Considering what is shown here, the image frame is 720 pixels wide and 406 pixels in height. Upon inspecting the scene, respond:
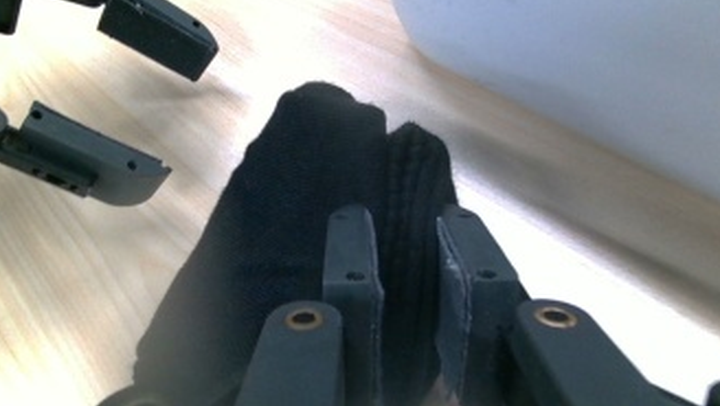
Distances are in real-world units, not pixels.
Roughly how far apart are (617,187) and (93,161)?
0.476ft

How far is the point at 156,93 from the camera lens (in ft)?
0.69

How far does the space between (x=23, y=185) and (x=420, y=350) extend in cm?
20.2

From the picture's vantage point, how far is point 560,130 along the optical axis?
14.4cm

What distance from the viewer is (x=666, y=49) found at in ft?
0.30

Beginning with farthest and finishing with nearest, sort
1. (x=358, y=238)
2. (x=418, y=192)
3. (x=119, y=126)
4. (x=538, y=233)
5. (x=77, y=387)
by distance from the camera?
(x=119, y=126) > (x=77, y=387) > (x=538, y=233) > (x=418, y=192) > (x=358, y=238)

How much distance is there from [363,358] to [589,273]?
7.8 cm

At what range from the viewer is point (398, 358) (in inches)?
3.73

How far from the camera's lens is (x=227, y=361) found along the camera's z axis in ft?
0.30

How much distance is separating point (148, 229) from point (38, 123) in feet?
0.20

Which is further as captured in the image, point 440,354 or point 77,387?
point 77,387

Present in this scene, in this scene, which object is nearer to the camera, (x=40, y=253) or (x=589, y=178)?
(x=589, y=178)

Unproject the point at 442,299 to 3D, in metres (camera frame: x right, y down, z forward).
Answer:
(0.016, 0.018, 0.091)

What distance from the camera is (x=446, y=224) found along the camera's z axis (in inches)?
3.75

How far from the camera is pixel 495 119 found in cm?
15.3

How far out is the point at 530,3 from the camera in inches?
4.18

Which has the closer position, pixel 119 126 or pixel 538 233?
pixel 538 233

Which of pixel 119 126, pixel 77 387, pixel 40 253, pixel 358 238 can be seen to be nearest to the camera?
pixel 358 238

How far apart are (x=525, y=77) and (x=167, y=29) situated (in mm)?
128

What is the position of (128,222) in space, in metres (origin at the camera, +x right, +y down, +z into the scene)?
(-0.089, 0.008, 0.181)

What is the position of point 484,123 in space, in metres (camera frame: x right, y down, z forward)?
(0.040, -0.025, 0.153)

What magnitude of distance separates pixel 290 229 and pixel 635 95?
83mm

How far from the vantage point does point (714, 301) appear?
0.370 ft
